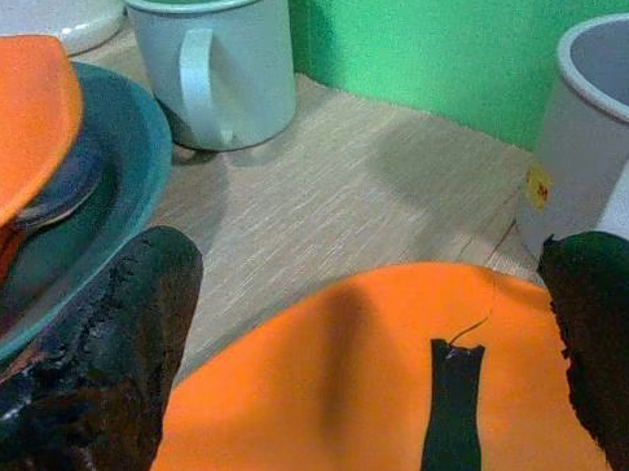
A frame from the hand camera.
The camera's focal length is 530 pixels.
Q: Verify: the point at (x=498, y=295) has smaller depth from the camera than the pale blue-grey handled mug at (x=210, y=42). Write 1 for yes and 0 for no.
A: 1
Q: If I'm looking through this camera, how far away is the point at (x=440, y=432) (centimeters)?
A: 16.2 cm or so.
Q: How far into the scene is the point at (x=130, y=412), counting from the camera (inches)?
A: It's about 2.7 in away.
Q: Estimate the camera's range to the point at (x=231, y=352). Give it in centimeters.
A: The camera is 17.5 cm from the point at (x=231, y=352).
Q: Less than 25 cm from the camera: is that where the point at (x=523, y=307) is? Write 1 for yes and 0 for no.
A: 1
